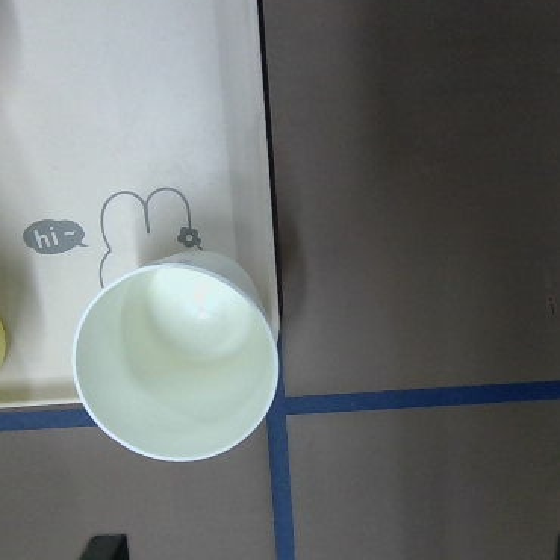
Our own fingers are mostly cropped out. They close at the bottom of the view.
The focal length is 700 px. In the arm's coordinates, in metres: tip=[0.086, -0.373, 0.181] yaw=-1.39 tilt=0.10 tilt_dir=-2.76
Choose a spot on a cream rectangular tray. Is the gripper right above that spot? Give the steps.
Cream rectangular tray: pixel (106, 146)
Spot straight below the gripper: (314, 331)
Gap right in the picture ~ -0.093 m
Gap up in the picture ~ 0.091 m
Picture right, in the arm's axes = (cos(yaw), sin(yaw)) = (cos(-1.39), sin(-1.39)) = (0.180, -0.984)
Picture up, in the arm's axes = (-sin(yaw), cos(yaw)) = (0.984, 0.180)
Move = gap right * picture right + gap up * picture up = -0.093 * (0.180, -0.984) + 0.091 * (0.984, 0.180) = (0.073, 0.108) m
New position = tip + move = (0.086, -0.373) + (0.073, 0.108) = (0.159, -0.265) m
Distance to move = sqrt(0.073**2 + 0.108**2) = 0.130 m
Lined up (within 0.02 m)? 0.130 >= 0.02, so no
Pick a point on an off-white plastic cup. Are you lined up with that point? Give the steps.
Off-white plastic cup: pixel (174, 353)
Spot straight below the gripper: (314, 331)
Gap right in the picture ~ -0.069 m
Gap up in the picture ~ -0.009 m
Picture right, in the arm's axes = (cos(yaw), sin(yaw)) = (cos(-1.39), sin(-1.39)) = (0.180, -0.984)
Picture up, in the arm's axes = (-sin(yaw), cos(yaw)) = (0.984, 0.180)
Move = gap right * picture right + gap up * picture up = -0.069 * (0.180, -0.984) + (-0.009) * (0.984, 0.180) = (-0.021, 0.066) m
New position = tip + move = (0.086, -0.373) + (-0.021, 0.066) = (0.065, -0.307) m
Distance to move = sqrt((-0.021)**2 + 0.066**2) = 0.069 m
Lined up (within 0.02 m)? 0.069 >= 0.02, so no
